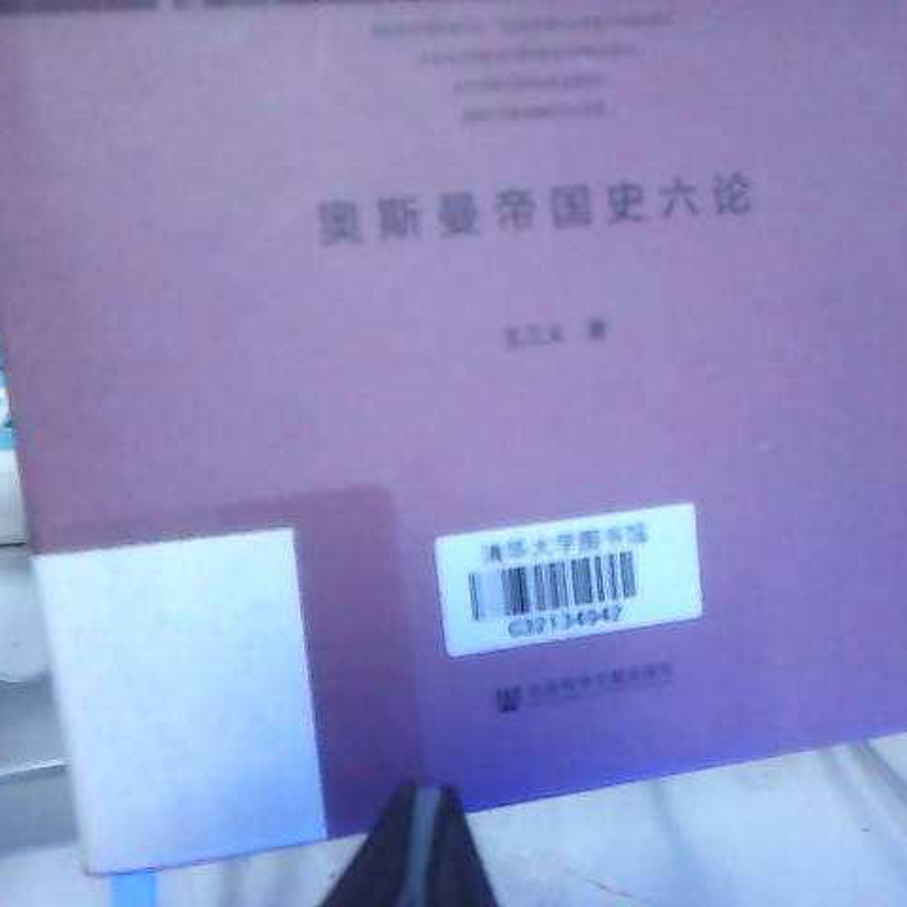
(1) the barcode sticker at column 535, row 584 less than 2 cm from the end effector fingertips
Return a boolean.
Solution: False
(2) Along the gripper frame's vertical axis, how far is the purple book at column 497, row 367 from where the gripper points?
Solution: Up 31 mm.
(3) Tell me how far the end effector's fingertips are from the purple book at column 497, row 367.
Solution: 58 mm.
